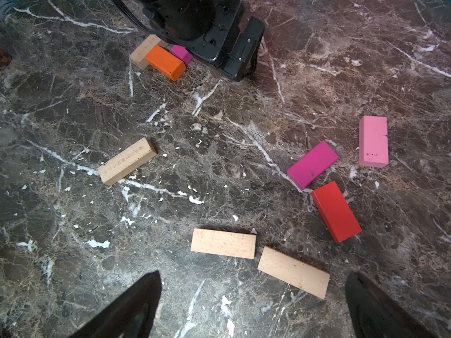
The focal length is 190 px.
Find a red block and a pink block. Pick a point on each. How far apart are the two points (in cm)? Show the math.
Red block: pixel (339, 218), depth: about 21.8 cm
Pink block: pixel (320, 157), depth: about 23.9 cm
Offset in the image plane: about 6.9 cm
Depth offset = 23.9 - 21.8 = 2.1 cm
Distance = sqrt(offset in the image plane^2 + depth offset^2) = sqrt(6.9^2 + 2.1^2) = 7.2 cm
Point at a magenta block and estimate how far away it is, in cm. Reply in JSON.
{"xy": [178, 53], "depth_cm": 30.1}
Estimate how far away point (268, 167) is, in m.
0.256
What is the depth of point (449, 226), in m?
0.220
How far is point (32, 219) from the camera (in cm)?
26.3
